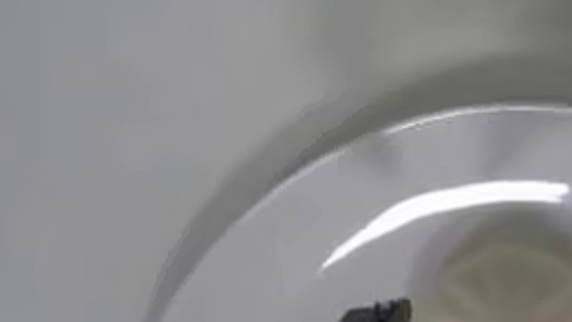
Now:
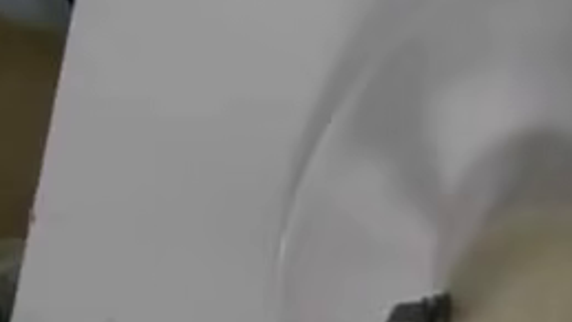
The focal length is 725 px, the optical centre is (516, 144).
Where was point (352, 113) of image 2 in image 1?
out of view
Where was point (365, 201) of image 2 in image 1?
out of view
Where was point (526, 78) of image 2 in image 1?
[317, 289]
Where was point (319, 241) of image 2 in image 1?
out of view
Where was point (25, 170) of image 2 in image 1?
out of view
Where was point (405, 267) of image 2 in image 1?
out of view
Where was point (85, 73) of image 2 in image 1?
out of view
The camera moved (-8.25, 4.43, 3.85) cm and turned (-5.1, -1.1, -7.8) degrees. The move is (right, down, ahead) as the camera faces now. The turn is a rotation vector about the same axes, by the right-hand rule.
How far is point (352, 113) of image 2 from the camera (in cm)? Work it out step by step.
Same point in image 1: out of view, so can't triangulate
Depth ≈ 24.1 cm
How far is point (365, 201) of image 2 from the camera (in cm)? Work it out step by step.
Same point in image 1: out of view, so can't triangulate
Depth ≈ 24.8 cm
